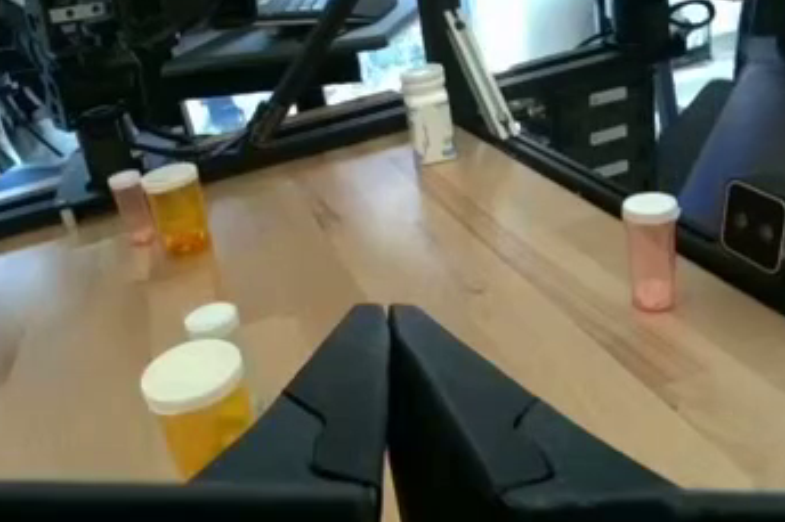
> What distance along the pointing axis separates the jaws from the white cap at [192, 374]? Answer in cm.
18.2 cm.
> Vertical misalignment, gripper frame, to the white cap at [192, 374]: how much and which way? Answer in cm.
Down by 12.2 cm.
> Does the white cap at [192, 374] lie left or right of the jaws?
Left.
